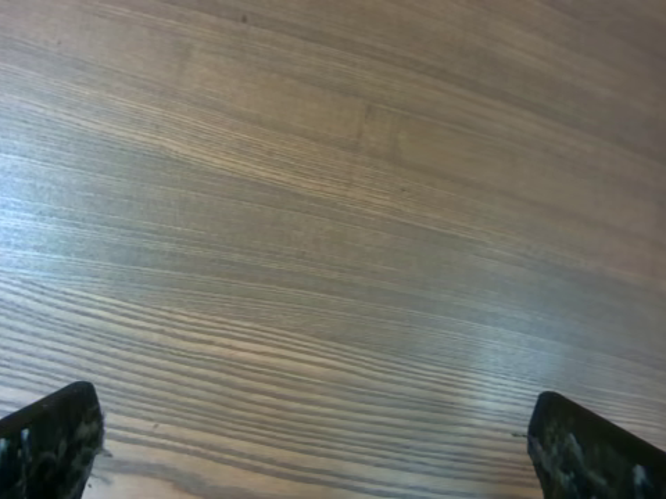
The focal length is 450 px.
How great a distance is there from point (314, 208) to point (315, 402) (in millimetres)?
166

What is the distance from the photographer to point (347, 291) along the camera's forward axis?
0.397 meters

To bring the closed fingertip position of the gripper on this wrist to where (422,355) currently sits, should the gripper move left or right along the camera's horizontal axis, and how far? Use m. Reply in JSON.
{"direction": "right", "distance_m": 0.084}

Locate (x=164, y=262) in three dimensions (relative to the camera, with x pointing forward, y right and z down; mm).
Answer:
(353, -134, 10)

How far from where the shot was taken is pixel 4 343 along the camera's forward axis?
31.3cm

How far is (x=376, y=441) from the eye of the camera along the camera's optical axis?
0.388 metres

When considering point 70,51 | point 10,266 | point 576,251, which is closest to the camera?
point 10,266

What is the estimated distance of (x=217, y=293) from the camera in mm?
363

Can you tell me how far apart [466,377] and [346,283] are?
0.481ft

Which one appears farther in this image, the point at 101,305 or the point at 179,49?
the point at 179,49

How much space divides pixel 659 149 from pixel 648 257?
13.3cm

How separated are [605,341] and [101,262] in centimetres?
49.1

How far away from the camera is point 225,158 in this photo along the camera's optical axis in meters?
0.378

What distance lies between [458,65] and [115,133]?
1.097ft

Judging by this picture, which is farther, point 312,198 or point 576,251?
point 576,251

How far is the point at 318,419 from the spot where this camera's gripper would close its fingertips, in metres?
0.300

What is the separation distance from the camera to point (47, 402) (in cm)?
7.9

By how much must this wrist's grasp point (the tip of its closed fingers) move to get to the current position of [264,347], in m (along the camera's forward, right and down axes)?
(0.274, -0.053, 0.046)

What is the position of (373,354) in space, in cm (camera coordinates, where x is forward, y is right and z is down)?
(39.7, 3.6, 9.2)

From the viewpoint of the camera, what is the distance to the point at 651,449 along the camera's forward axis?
6.9 centimetres

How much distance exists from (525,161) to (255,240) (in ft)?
0.964

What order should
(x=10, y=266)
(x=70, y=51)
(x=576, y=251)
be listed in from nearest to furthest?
(x=10, y=266) < (x=70, y=51) < (x=576, y=251)

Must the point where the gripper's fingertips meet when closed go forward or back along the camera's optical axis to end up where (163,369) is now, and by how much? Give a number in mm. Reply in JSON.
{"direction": "forward", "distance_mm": 248}

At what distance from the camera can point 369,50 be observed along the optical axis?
43.3cm

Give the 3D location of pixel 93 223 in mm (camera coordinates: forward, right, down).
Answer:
(341, -184, -20)

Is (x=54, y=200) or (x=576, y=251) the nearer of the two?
(x=54, y=200)

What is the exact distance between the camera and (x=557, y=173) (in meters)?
0.484
